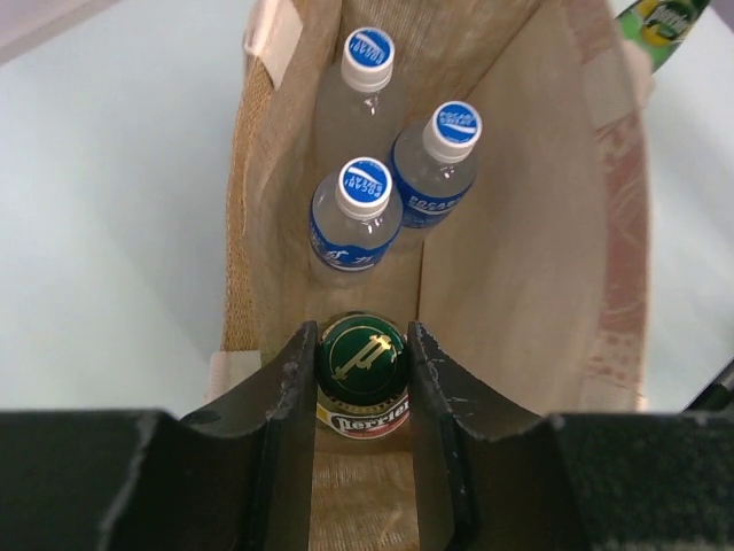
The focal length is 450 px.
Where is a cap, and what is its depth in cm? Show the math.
Location: (452, 132)
Edges: (436, 157), (470, 104)
Span in the image = √((470 - 436)² + (157 - 104)²) = 63 px
Actual span ≈ 3.5 cm
Depth = focal length · actual span / span in the image = 450 · 3.5 / 63 = 25.0 cm
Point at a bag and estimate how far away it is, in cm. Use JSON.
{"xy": [525, 284], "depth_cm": 29.4}
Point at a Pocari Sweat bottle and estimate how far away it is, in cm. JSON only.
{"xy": [356, 206], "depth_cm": 24.3}
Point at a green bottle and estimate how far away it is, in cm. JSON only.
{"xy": [658, 23], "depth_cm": 39.9}
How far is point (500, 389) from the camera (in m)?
0.283
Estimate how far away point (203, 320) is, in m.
0.421
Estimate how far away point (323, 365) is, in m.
0.113
